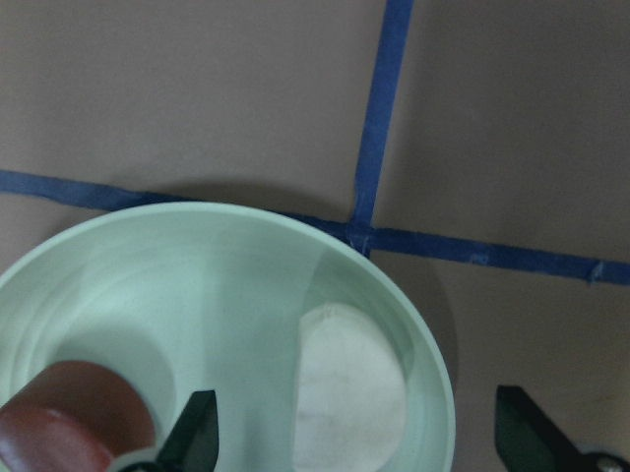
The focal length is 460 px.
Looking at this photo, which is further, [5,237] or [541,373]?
[541,373]

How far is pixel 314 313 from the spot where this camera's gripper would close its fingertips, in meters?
0.035

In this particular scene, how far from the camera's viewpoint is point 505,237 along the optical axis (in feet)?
0.629

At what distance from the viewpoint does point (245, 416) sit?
0.665ft

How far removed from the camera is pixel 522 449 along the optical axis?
0.127 metres

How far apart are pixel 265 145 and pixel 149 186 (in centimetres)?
4.8

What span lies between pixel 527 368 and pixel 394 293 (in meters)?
0.089

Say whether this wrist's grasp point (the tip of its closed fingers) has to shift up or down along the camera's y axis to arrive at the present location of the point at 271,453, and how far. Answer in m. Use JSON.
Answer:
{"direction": "down", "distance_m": 0.041}

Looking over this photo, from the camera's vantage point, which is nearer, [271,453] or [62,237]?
[62,237]

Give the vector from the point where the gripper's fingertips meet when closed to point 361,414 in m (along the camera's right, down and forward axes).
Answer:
(0.003, 0.005, 0.001)

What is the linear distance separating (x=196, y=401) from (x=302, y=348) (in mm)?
42

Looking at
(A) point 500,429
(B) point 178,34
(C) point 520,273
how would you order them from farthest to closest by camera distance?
(C) point 520,273 → (B) point 178,34 → (A) point 500,429

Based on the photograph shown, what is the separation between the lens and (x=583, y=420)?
21.9 centimetres

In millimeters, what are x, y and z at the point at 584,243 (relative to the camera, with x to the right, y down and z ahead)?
(114, 2, 194)

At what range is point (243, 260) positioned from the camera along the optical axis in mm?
181

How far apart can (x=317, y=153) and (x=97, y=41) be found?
3.50 inches

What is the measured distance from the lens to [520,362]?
0.208 m

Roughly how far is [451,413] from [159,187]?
0.486 ft

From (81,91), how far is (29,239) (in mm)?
63

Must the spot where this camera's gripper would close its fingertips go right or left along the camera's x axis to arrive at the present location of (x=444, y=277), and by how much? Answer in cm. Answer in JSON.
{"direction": "right", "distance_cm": 4.2}

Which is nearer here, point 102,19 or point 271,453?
point 102,19

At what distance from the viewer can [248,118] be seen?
173 mm

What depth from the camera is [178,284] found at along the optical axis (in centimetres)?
18.4

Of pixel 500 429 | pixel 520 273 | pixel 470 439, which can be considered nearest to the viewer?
pixel 500 429

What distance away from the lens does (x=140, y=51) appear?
0.544 ft

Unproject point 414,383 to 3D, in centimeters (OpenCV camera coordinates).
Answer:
(4.1, 6.2, 19.2)

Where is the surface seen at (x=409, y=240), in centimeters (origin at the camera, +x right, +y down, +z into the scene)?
(3.8, 0.1, 18.9)
